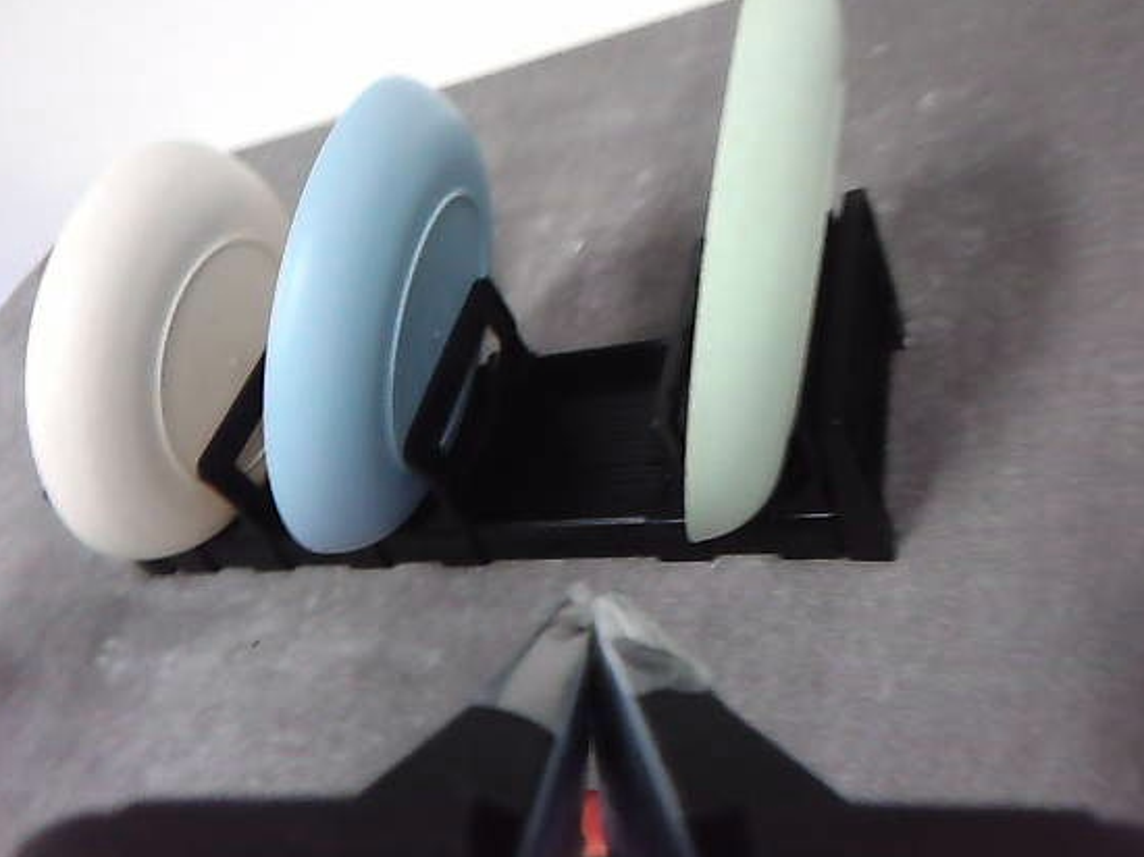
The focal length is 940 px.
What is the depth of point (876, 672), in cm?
31.9
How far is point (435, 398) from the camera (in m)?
0.395
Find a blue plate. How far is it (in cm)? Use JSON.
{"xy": [385, 252], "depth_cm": 32.0}
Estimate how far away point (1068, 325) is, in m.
0.376
